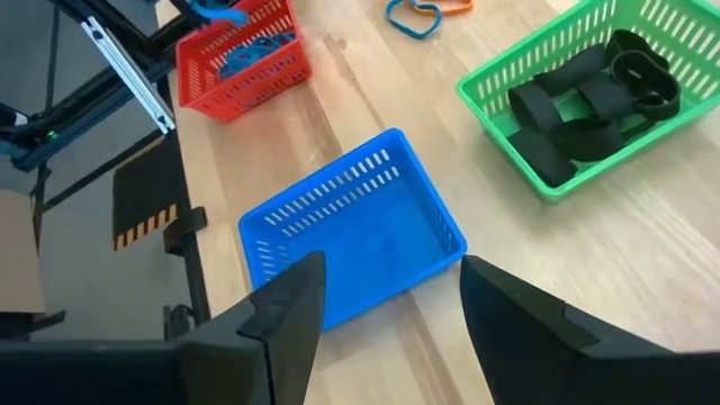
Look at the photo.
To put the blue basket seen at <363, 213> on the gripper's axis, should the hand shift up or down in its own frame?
Down.
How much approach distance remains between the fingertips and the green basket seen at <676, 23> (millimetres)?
176 mm.
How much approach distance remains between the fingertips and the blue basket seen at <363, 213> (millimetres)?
202 mm.
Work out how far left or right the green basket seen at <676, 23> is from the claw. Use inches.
8.0 in to the right.
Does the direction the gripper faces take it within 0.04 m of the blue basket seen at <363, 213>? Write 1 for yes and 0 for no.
0
